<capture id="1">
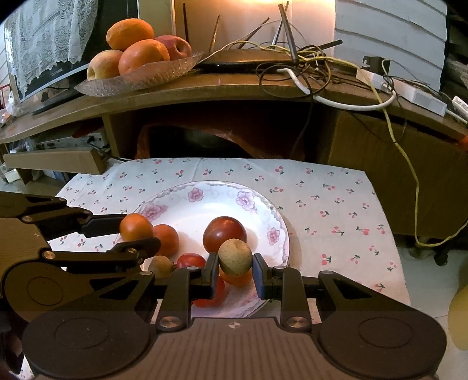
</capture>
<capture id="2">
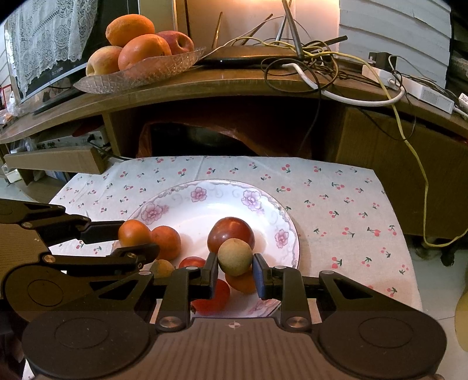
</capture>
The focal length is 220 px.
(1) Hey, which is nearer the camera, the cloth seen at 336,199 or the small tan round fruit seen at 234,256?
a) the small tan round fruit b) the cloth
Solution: a
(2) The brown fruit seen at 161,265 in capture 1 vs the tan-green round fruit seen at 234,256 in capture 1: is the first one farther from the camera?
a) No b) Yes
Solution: b
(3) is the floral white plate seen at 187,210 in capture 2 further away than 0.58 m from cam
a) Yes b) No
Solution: b
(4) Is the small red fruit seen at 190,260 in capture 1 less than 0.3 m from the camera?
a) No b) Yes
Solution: b
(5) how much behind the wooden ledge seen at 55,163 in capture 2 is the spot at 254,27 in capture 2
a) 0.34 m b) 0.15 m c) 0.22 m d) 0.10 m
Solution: d
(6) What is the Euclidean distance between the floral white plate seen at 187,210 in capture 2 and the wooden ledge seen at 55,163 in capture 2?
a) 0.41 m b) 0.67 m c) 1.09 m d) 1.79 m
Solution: a
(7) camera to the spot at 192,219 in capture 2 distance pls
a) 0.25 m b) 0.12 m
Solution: a
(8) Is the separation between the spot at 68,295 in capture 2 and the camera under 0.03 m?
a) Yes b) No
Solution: b
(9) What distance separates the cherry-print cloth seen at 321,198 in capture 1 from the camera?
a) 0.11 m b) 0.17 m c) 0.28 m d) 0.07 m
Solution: c
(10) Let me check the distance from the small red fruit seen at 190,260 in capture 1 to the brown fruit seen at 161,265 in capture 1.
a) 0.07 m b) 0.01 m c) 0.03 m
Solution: c
